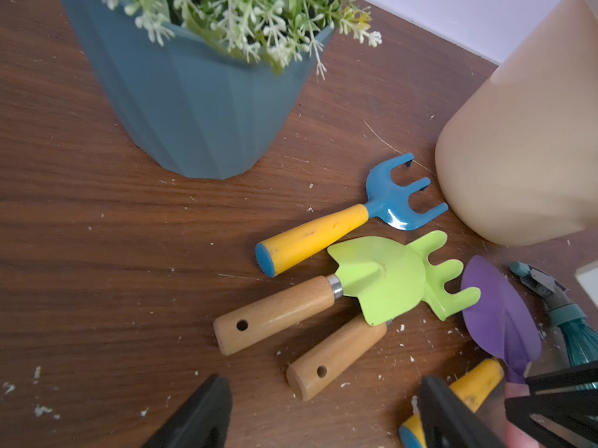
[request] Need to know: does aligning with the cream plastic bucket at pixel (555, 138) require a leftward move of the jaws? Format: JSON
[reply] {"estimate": false}
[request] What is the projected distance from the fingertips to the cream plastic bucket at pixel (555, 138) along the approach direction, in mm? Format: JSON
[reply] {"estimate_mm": 159}
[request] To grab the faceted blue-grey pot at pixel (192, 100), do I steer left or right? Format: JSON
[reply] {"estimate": "left"}
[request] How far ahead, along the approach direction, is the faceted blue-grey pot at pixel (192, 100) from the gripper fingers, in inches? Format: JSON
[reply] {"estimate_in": 3.1}
